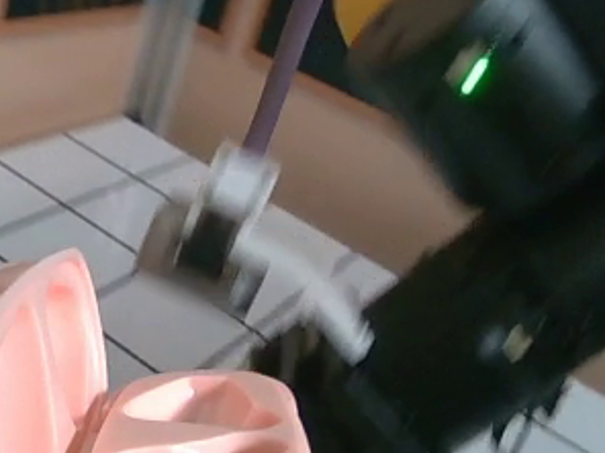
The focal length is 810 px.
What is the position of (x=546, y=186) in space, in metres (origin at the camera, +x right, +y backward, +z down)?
(0.067, -0.234, -0.011)

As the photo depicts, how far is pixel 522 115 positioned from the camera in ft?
0.735

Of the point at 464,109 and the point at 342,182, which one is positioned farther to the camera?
the point at 342,182

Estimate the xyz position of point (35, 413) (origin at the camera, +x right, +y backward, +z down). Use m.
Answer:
(-0.024, -0.069, 0.017)

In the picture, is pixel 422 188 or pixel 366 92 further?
pixel 422 188

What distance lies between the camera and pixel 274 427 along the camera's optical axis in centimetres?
7.7

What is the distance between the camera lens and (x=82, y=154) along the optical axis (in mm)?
767

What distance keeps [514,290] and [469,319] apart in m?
0.016

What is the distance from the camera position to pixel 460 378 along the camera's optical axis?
25.3 cm

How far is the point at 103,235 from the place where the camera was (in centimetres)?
66.2

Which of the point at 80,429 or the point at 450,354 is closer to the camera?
the point at 80,429

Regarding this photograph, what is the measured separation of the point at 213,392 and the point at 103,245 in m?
0.580

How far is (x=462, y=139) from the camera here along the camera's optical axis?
229 mm

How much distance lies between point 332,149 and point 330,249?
0.418 feet

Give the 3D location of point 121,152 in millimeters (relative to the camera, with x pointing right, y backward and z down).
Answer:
(-183, -800, -75)

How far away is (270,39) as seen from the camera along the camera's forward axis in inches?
33.49

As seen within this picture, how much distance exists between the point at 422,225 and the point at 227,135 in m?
0.237

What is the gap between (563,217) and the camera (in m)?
0.250

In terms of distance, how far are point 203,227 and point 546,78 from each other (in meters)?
0.105

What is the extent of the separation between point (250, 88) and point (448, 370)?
0.661 meters

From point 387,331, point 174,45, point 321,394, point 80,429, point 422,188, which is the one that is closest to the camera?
point 80,429

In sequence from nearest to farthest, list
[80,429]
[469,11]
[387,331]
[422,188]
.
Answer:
[80,429], [469,11], [387,331], [422,188]

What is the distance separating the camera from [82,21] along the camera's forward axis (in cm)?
78.0
